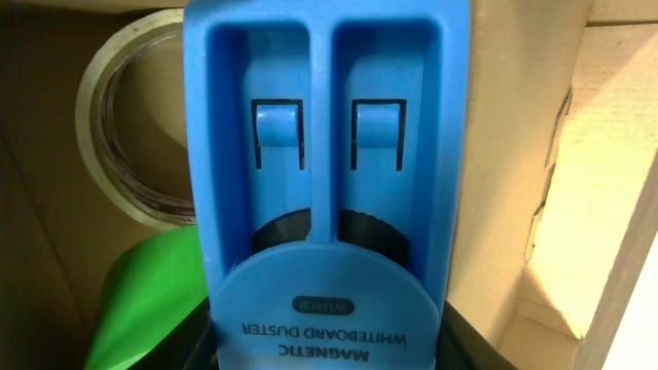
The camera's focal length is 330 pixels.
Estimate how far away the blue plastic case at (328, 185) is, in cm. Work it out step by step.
True size ≈ 5.1 cm
Edges: (193, 185), (458, 185)
Size in pixels = 458 − 193 = 265 px
Distance = focal length × true size ÷ size in pixels = 330 × 5.1 ÷ 265 = 6.4 cm
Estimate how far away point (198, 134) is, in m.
0.06
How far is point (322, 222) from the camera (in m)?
0.07
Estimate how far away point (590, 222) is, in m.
0.18
